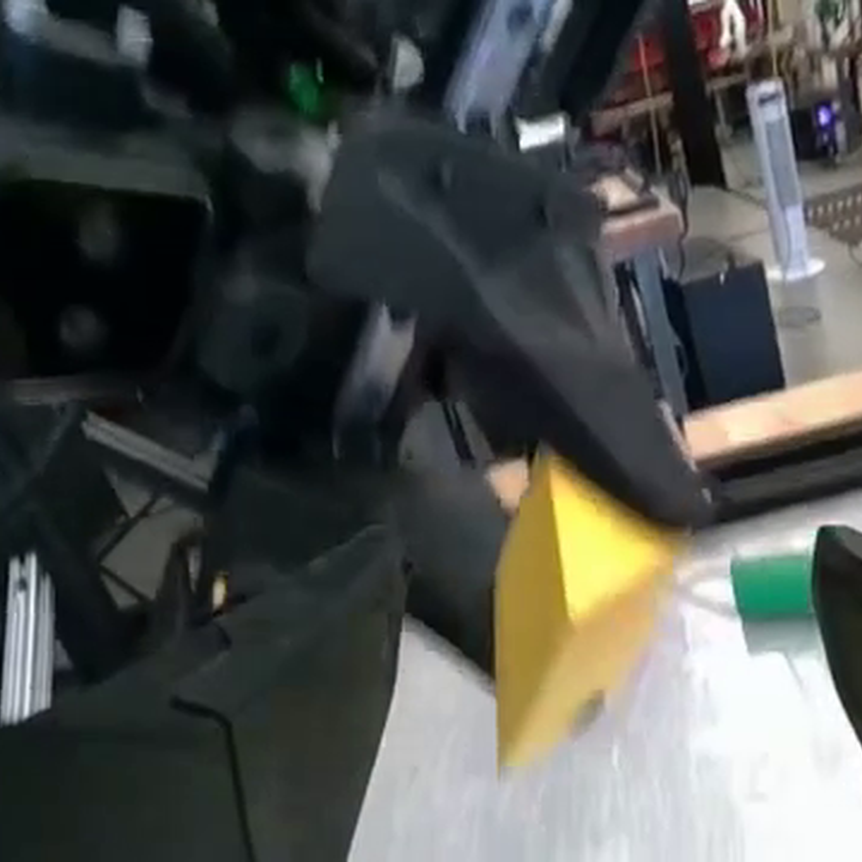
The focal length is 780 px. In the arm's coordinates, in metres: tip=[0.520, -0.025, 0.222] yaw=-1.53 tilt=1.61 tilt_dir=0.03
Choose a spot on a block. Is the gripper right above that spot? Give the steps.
Block: pixel (575, 597)
Going straight down, the gripper lands at: (616, 577)
Gap right in the image ~ -0.006 m
Gap up in the image ~ -0.003 m
Image right, in the arm's axes = (cos(yaw), sin(yaw)) = (cos(-1.53), sin(-1.53)) = (0.041, -0.999)
Image up, in the arm's axes = (-sin(yaw), cos(yaw)) = (0.999, 0.041)
Move = gap right * image right + gap up * image up = -0.006 * (0.041, -0.999) + (-0.003) * (0.999, 0.041) = (-0.003, 0.006) m
Goal = tip + move = (0.520, -0.025) + (-0.003, 0.006) = (0.517, -0.019) m
Length of the move = sqrt((-0.003)**2 + 0.006**2) = 0.007 m
Lined up (within 0.02 m)? 0.007 < 0.02, so yes
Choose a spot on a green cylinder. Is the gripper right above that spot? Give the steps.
Green cylinder: pixel (779, 583)
Going straight down, the gripper lands at: (616, 577)
Gap right in the image ~ 0.069 m
Gap up in the image ~ 0.267 m
Image right, in the arm's axes = (cos(yaw), sin(yaw)) = (cos(-1.53), sin(-1.53)) = (0.041, -0.999)
Image up, in the arm's axes = (-sin(yaw), cos(yaw)) = (0.999, 0.041)
Move = gap right * image right + gap up * image up = 0.069 * (0.041, -0.999) + 0.267 * (0.999, 0.041) = (0.270, -0.058) m
Goal = tip + move = (0.520, -0.025) + (0.270, -0.058) = (0.790, -0.083) m
Length of the move = sqrt(0.270**2 + (-0.058)**2) = 0.276 m
Lined up (within 0.02 m)? 0.276 >= 0.02, so no
